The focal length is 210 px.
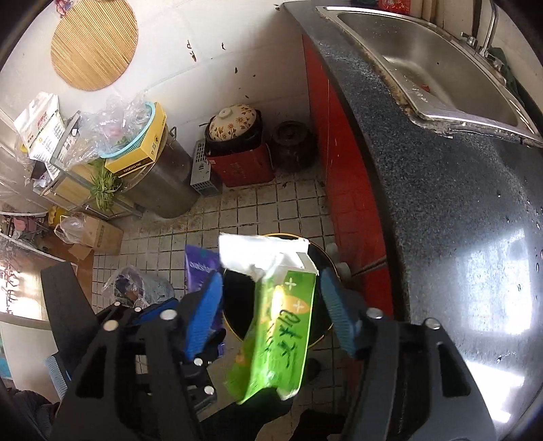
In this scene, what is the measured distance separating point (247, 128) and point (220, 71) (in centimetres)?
29.4

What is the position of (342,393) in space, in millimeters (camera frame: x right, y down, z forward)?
(305, 753, 645)

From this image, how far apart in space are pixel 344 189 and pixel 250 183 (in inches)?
26.14

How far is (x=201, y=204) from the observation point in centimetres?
109.2

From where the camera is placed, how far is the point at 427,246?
0.12m

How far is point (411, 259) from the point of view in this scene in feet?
0.39

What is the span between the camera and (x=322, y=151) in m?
0.79

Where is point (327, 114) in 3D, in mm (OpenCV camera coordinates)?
(147, -292, 499)

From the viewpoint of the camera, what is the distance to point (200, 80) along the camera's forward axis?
2.322ft

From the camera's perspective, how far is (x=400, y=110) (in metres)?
0.16

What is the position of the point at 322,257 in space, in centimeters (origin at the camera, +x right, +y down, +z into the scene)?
(10.0, 7.2, 41.3)

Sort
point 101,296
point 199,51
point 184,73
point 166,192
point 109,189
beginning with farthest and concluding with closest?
point 101,296, point 166,192, point 109,189, point 184,73, point 199,51

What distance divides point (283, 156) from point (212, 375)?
3.639 ft

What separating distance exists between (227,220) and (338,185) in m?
0.64

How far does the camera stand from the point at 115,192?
2.467ft

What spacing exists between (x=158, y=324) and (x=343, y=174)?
468 millimetres

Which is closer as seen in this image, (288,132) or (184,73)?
(184,73)

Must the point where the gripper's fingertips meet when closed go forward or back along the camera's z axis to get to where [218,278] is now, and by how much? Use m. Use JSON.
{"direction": "back", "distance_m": 0.020}

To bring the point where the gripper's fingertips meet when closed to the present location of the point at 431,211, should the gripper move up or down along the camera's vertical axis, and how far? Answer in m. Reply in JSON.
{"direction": "up", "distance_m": 0.044}

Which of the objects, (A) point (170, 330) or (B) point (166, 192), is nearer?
(A) point (170, 330)

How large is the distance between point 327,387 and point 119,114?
4.605ft

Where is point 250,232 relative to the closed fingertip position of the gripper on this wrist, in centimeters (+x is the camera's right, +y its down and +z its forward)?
(-10.9, 1.3, 85.7)

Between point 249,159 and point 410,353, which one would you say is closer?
point 410,353

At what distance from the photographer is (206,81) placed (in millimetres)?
716

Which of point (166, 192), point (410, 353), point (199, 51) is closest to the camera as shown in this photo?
point (410, 353)

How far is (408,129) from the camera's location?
150 millimetres

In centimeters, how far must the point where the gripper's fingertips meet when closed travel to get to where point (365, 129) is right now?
14.7
